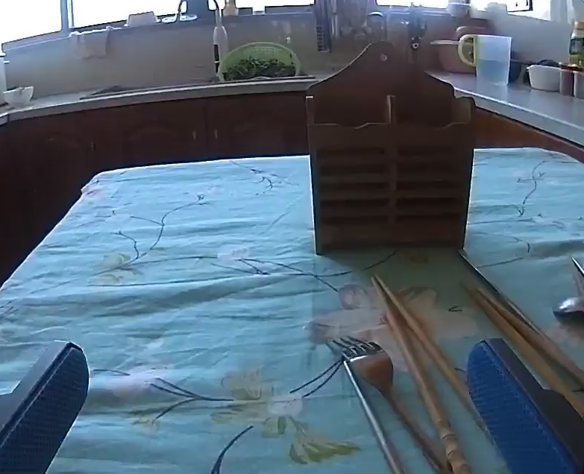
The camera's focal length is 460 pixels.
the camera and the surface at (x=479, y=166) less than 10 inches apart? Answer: no
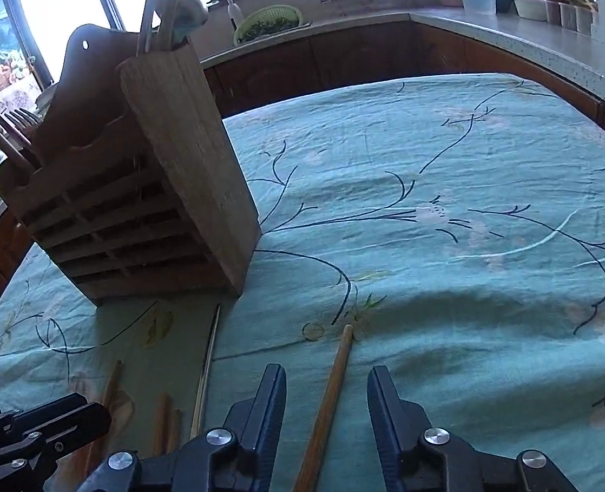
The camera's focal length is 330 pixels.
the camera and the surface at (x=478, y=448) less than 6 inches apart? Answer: yes
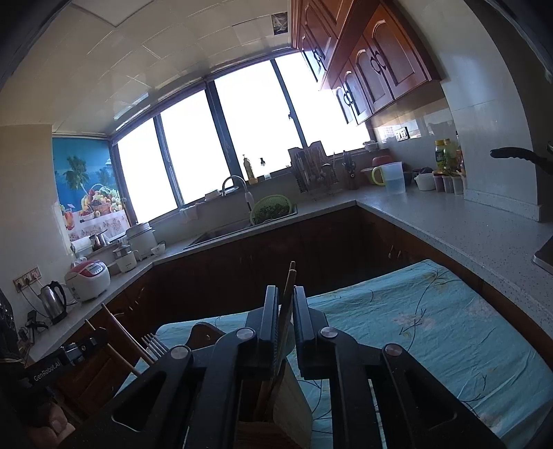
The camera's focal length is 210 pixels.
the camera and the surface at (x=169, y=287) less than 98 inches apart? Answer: yes
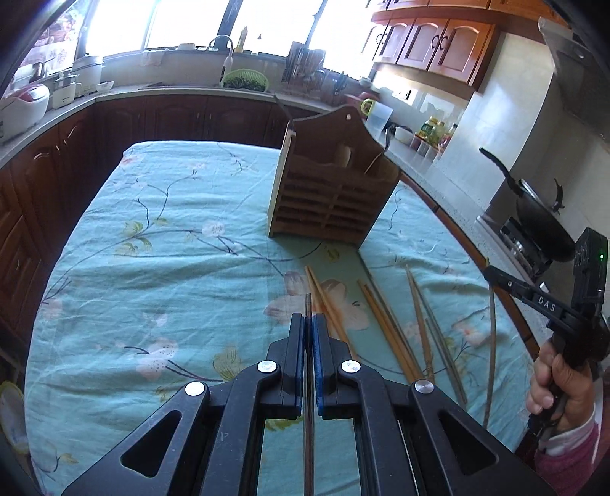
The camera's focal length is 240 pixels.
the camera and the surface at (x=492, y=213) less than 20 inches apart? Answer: no
